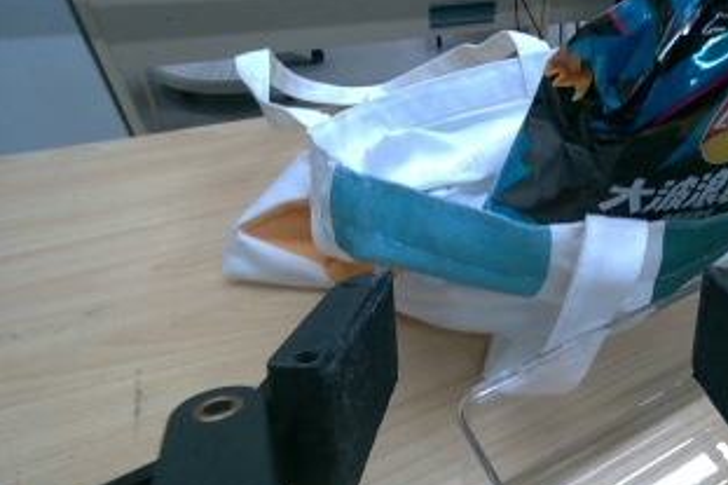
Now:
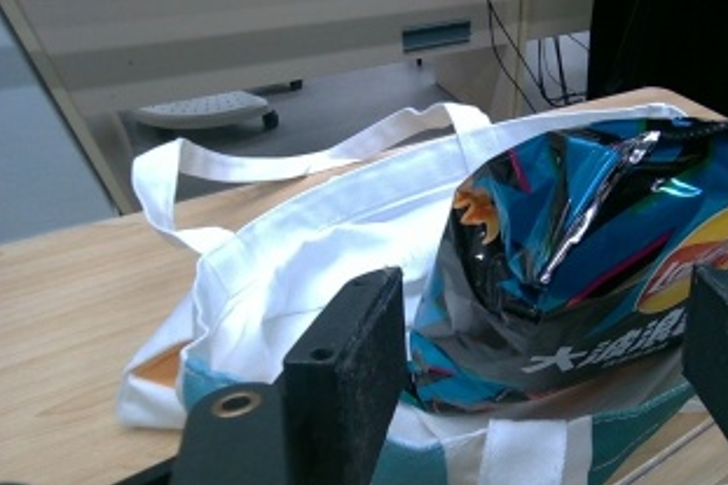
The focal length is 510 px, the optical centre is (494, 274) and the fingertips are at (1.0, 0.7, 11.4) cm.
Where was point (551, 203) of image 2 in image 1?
[650, 36]
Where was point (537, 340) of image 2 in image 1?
[619, 166]
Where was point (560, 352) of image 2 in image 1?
[635, 184]
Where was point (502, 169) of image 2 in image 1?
[601, 25]
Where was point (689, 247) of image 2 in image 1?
out of view
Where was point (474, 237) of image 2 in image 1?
[563, 96]
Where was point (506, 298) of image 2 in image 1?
[595, 133]
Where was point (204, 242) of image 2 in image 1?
[308, 119]
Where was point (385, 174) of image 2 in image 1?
[454, 87]
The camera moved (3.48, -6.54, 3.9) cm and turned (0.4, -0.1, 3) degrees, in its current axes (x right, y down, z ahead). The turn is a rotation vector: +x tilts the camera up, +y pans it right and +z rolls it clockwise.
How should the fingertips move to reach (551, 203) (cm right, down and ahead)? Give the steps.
Match in image 1: (650, 36)
Lens distortion: small
Without the rotation = (650, 36) rotated by (-0.4, 0.1, -3) degrees = (638, 32)
Disparity in y = 32 - 203 = -171 px
Pixels from centre = 32 - 274 = -242 px
Depth = (focal length * move down - pixels from centre * move ahead) / disparity = (510 * (-6.54) - (-242) * 3.9) / (-171) = (-3335.4 - (-943.8)) / (-171) = -2391.6 / (-171) = 14.0 cm
Right of the camera = (x - centre x) * depth / focal length = (551 - 494) * 14.0 / 510 = 1.6 cm
Down from the camera = (y - centre y) * depth / focal length = (203 - 274) * 14.0 / 510 = -1.9 cm
From the fingertips = (right, down, depth) - fingertips = (1.6, -1.9, 14.0) - (1.0, 0.7, 11.4) = (0.6, -2.6, 2.6) cm
Between the fingers? no
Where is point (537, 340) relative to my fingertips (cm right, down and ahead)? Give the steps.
Match in image 1: (619, 166)
Lens distortion: small
Without the rotation = (619, 166) rotated by (-0.4, 0.1, -3) degrees = (614, 163)
Disparity in y = 163 - 340 = -177 px
Pixels from centre = 163 - 274 = -111 px
Depth = (focal length * move down - pixels from centre * move ahead) / disparity = (510 * (-6.54) - (-111) * 3.9) / (-177) = (-3335.4 - (-432.9)) / (-177) = -2902.5 / (-177) = 16.4 cm
Right of the camera = (x - centre x) * depth / focal length = (537 - 494) * 16.4 / 510 = 1.4 cm
Down from the camera = (y - centre y) * depth / focal length = (340 - 274) * 16.4 / 510 = 2.1 cm
From the fingertips = (right, down, depth) - fingertips = (1.4, 2.1, 16.4) - (1.0, 0.7, 11.4) = (0.4, 1.4, 5.0) cm
Between the fingers? no
